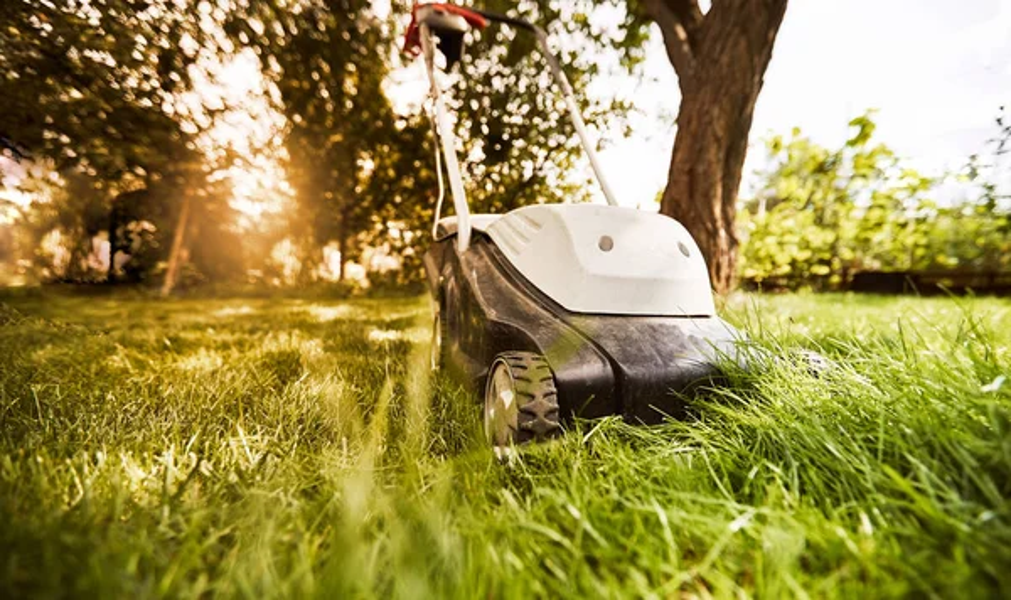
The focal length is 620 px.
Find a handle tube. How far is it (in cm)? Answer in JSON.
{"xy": [447, 144], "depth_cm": 155.4}
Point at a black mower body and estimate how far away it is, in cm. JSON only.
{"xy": [567, 339], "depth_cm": 107.4}
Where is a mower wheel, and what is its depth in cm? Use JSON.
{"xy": [519, 401], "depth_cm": 100.1}
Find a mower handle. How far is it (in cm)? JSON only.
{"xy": [563, 91], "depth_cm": 182.9}
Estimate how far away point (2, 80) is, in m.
1.239
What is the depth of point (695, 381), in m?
1.076
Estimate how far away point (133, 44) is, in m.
1.387
